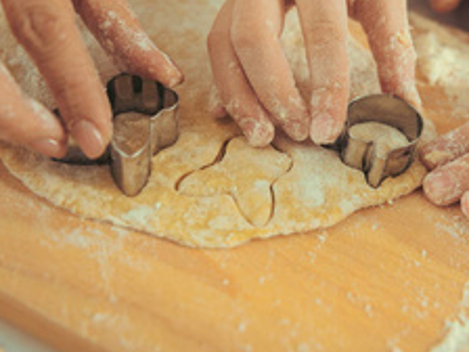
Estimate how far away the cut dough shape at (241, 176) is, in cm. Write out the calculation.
Edge pixels: (181, 178), (271, 218)
True size ≈ 3.7 cm
Size in the image = √((271 − 181)² + (218 − 178)²) = 98 px
Focal length ≈ 930 px
Depth = focal length × true size ÷ size in the image = 930 × 3.7 ÷ 98 = 35.1 cm
